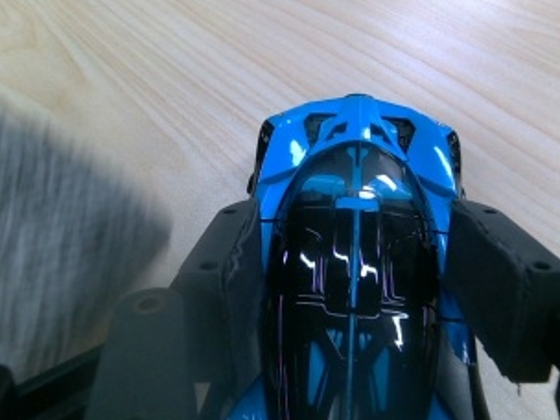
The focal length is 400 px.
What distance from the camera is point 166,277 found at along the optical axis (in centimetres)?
12.8

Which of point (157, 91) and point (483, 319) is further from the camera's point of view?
point (157, 91)

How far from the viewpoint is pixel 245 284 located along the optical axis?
0.08 m

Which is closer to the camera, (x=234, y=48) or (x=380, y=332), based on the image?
(x=380, y=332)

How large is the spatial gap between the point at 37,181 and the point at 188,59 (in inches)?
3.39

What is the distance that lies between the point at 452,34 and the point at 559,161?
0.278 ft

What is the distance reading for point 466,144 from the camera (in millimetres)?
154

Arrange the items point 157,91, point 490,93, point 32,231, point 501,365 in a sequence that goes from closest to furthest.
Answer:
point 501,365
point 32,231
point 490,93
point 157,91

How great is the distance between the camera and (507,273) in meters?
0.07

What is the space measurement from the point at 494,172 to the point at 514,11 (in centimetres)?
10.6

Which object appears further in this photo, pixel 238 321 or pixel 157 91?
pixel 157 91

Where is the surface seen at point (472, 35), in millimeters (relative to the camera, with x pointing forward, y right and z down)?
(187, 95, -86)

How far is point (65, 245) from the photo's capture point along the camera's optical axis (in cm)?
14.5

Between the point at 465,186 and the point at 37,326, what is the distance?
0.14m

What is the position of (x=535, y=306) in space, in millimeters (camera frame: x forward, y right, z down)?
(62, 42, 16)

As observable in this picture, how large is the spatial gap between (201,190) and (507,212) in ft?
0.37

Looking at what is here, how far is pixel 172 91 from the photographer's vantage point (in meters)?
0.19

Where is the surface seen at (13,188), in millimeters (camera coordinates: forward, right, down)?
(164, -102, -8)

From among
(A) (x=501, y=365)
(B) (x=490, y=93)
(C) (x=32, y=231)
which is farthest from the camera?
(B) (x=490, y=93)

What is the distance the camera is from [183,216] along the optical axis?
15.1 centimetres

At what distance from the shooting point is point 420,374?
2.98 inches

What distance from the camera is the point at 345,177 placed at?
0.11 meters

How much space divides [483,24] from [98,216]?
0.20m
